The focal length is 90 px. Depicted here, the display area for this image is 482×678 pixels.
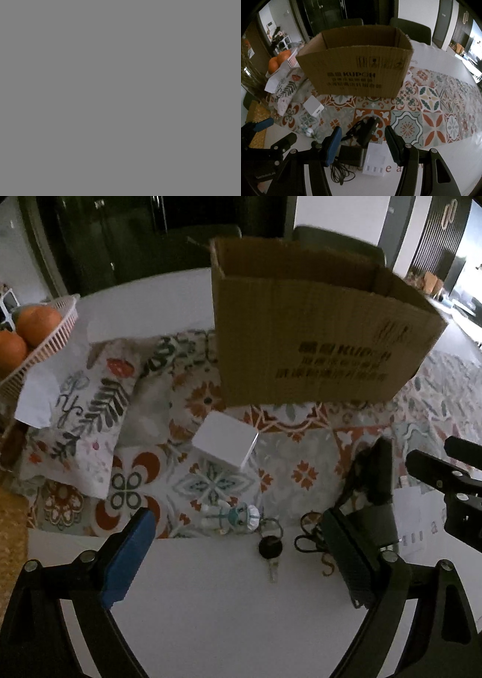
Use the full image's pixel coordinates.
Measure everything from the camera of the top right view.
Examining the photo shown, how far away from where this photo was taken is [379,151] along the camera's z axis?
0.18 metres

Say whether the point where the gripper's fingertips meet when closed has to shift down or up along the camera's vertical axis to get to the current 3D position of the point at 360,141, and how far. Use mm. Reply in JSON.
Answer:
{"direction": "down", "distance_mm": 44}

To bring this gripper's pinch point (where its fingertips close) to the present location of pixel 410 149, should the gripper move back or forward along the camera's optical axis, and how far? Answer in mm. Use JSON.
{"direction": "back", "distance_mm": 65}

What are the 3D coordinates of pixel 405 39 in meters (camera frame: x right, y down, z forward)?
(0.088, -0.135, 0.144)

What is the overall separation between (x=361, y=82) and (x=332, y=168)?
0.694 ft

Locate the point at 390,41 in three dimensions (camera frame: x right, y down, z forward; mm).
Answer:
(82, -184, 222)

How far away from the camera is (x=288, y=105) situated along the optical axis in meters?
0.25

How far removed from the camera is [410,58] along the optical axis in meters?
0.13

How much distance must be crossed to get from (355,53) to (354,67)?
31mm

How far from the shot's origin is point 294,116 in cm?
24.7

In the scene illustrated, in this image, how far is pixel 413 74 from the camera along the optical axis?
0.943ft

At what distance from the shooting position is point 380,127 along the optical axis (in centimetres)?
21.6

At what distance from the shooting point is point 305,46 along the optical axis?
0.527 ft

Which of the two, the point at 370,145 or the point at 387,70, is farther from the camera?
the point at 370,145

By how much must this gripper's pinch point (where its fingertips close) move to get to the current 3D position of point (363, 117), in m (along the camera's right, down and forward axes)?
(0.001, -0.001, 0.101)

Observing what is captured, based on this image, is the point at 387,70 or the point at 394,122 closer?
the point at 387,70

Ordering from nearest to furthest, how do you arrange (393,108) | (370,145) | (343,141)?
(370,145) < (343,141) < (393,108)

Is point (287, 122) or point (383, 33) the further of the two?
point (287, 122)

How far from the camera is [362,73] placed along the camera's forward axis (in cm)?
17.5

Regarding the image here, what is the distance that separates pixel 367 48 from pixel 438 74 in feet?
1.18

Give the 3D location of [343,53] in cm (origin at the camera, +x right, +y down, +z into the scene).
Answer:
(-3.2, -8.3, 13.6)

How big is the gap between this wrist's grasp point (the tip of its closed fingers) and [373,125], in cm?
6.8

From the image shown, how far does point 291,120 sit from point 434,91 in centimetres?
50.0

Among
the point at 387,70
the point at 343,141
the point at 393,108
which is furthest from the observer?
the point at 393,108

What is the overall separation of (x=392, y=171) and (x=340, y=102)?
0.740 feet

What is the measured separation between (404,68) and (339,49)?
11.6cm

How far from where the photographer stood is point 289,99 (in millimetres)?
251
